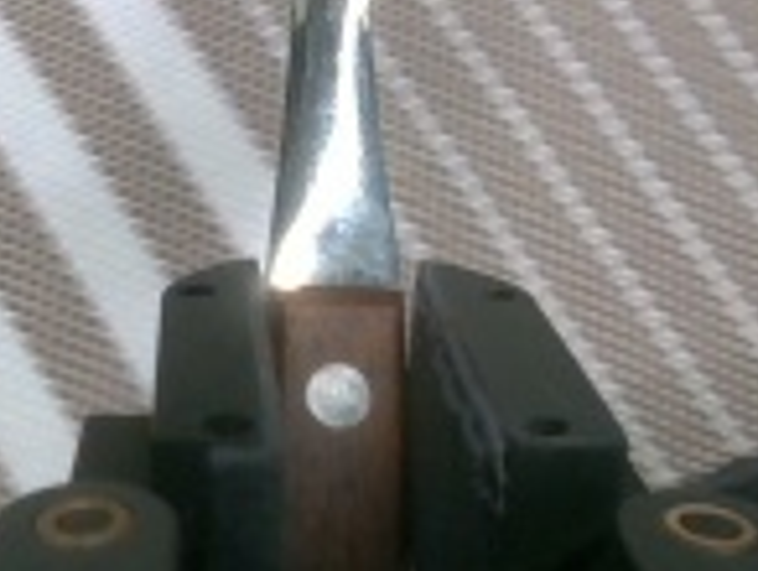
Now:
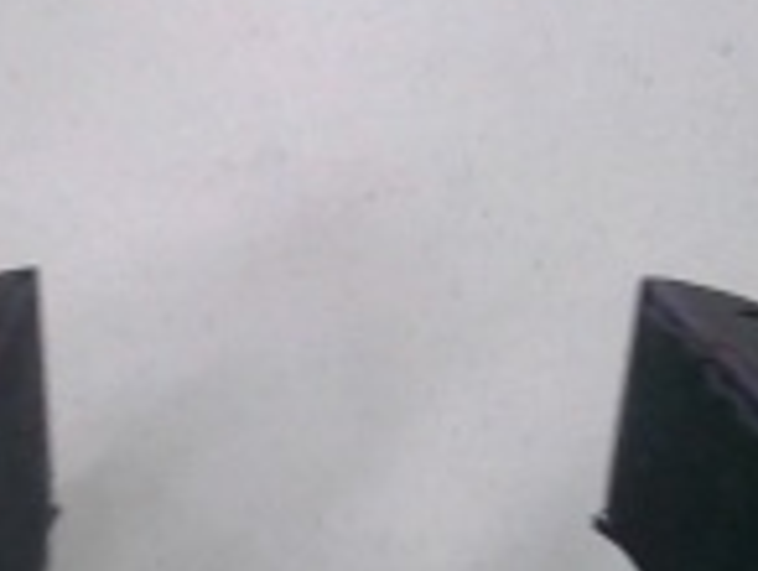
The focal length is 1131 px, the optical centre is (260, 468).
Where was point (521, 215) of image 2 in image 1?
out of view
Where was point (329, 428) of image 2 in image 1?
out of view
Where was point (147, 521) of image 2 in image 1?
out of view
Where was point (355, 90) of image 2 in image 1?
out of view
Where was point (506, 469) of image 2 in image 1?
out of view
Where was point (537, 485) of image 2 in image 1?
out of view
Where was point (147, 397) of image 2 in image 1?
out of view
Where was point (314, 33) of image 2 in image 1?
out of view
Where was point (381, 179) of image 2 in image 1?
out of view
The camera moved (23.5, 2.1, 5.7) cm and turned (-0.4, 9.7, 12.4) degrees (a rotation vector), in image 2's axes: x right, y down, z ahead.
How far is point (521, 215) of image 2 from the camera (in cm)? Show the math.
Same point in image 1: out of view, so can't triangulate
Depth by eye ≈ 15.5 cm
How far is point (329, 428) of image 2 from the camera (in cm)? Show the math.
Same point in image 1: out of view, so can't triangulate
Depth by eye ≈ 14.3 cm
